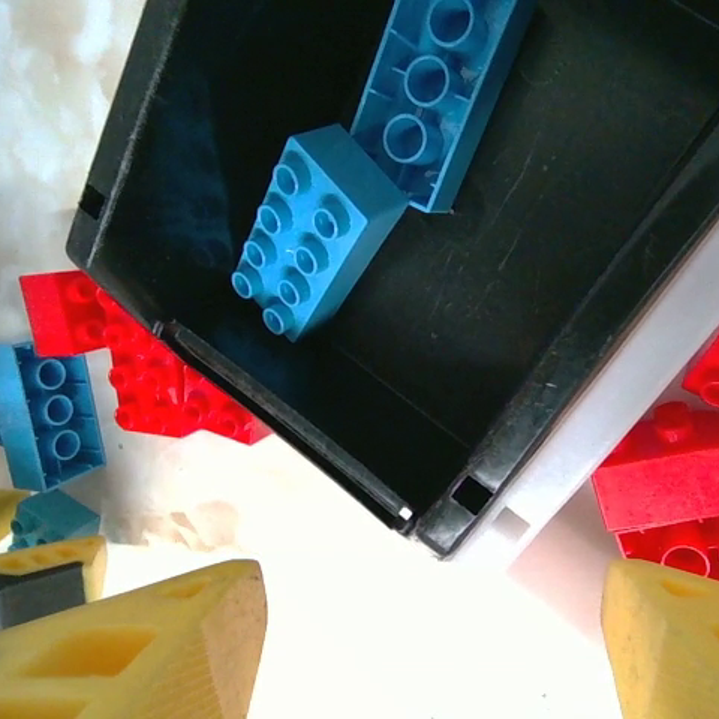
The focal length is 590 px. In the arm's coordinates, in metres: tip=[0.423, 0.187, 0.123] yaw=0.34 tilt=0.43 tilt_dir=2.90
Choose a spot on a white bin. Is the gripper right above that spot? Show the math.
White bin: at (610, 414)
Going straight down, the gripper lands at: (489, 502)
Gap right in the picture ≈ 0.023 m
Gap up in the picture ≈ 0.022 m
Picture right, in the arm's axes = (cos(yaw), sin(yaw)) = (cos(0.34), sin(0.34)) = (0.943, 0.333)
Picture up, in the arm's axes = (-sin(yaw), cos(yaw)) = (-0.333, 0.943)
Move = gap right · picture right + gap up · picture up = 0.023 · (0.943, 0.333) + 0.022 · (-0.333, 0.943) = (0.014, 0.028) m
Goal = tip + move = (0.423, 0.187) + (0.014, 0.028) = (0.437, 0.215) m
Distance to move = √(0.014² + 0.028²) = 0.031 m
Lined up (within 0.02 m)? 0.031 ≥ 0.02, so no
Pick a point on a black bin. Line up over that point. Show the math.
Black bin: at (593, 181)
Going straight down, the gripper lands at: (489, 502)
Gap right in the picture ≈ 0.010 m
Gap up in the picture ≈ 0.070 m
Picture right, in the arm's axes = (cos(yaw), sin(yaw)) = (cos(0.34), sin(0.34)) = (0.943, 0.333)
Picture up, in the arm's axes = (-sin(yaw), cos(yaw)) = (-0.333, 0.943)
Move = gap right · picture right + gap up · picture up = 0.010 · (0.943, 0.333) + 0.070 · (-0.333, 0.943) = (-0.014, 0.069) m
Goal = tip + move = (0.423, 0.187) + (-0.014, 0.069) = (0.409, 0.256) m
Distance to move = √((-0.014)² + 0.069²) = 0.070 m
Already lined up (within 0.02 m)? 0.070 ≥ 0.02, so no
